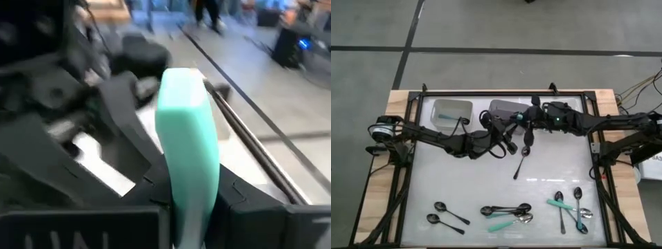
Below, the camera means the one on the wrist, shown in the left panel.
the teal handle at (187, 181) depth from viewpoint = 0.063 m
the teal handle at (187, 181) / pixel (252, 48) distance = 4.104 m
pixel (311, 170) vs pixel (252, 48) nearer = pixel (311, 170)
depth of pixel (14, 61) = 0.113 m
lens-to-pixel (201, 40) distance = 3.875 m
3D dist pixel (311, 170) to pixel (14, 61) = 1.867 m
